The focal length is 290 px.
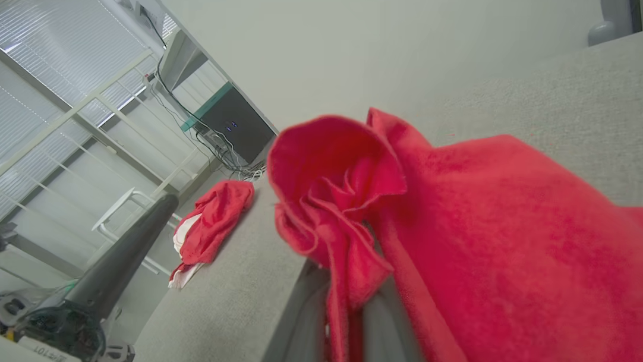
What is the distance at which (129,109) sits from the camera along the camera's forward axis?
2.959 m

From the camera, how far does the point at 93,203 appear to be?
2869 mm

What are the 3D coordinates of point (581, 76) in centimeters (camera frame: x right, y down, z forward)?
(19.7, -7.9, 21.1)

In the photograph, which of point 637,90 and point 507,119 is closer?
point 637,90

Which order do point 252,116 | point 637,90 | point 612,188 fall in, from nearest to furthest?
1. point 612,188
2. point 637,90
3. point 252,116

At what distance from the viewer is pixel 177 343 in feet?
1.067

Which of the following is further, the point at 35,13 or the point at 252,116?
the point at 35,13

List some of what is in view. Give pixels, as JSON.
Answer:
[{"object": "garment", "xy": [495, 249]}]

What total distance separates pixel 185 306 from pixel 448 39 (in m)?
0.666

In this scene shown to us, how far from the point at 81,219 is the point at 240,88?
2.688 metres

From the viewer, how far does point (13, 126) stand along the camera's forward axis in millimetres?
2491

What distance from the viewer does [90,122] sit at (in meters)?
2.831

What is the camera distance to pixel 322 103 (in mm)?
944

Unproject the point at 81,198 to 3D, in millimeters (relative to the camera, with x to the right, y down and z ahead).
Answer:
(-2243, 171, 2814)

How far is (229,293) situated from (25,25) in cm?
352.3

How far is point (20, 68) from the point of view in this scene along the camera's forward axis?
8.303 feet

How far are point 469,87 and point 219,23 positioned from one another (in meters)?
0.832

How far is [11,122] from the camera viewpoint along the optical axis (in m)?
2.506
